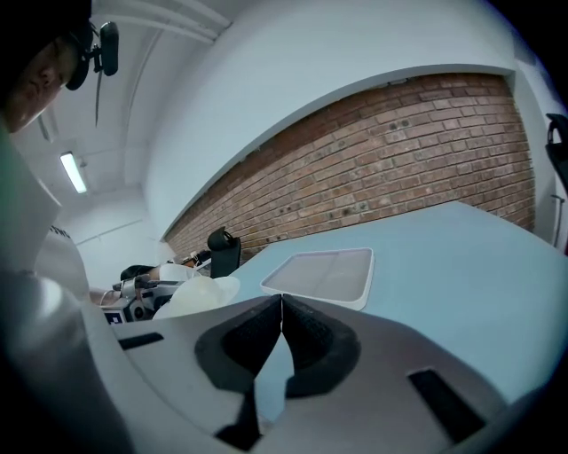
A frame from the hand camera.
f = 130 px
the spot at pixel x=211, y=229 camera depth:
1.422 meters
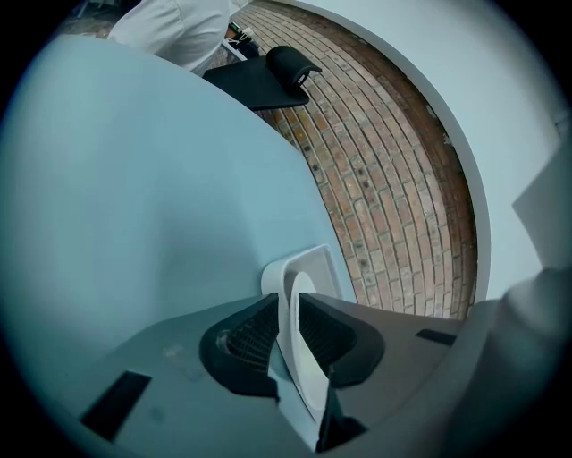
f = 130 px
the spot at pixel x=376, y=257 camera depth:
0.560 meters
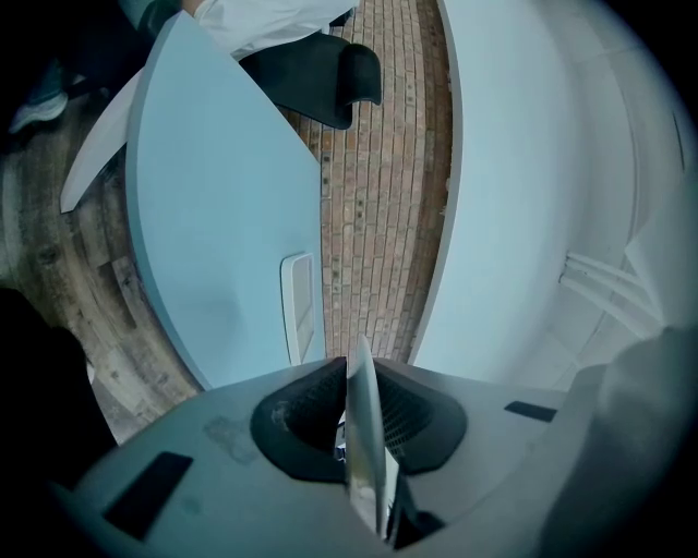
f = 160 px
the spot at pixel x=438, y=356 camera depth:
1.117 meters
